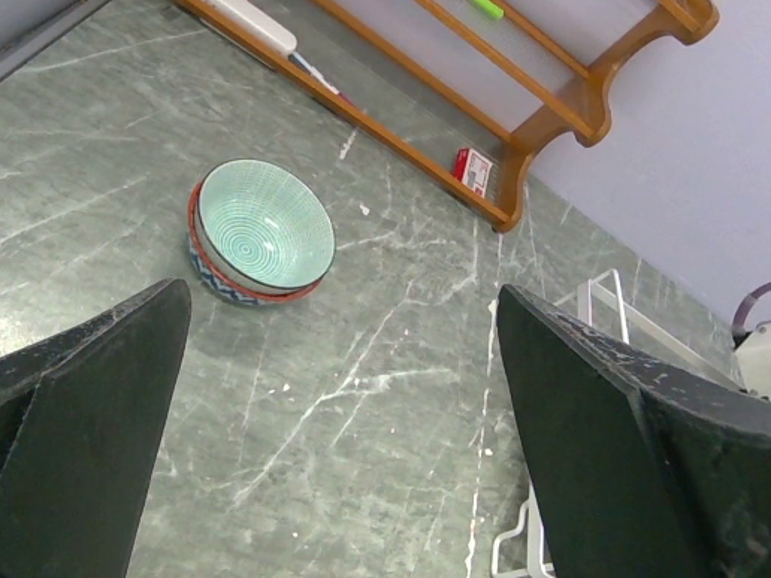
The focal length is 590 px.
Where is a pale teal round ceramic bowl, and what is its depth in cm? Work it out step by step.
Location: (266, 226)
Edges: (200, 227), (332, 227)
Apparent size = 332 - 200 = 132 px
Real size ≈ 10.2 cm
Distance from the camera = focal length · real size / apparent size = 590 · 10.2 / 132 = 45.6 cm
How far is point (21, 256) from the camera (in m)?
0.39
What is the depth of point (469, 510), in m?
0.48
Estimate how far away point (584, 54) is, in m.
0.72
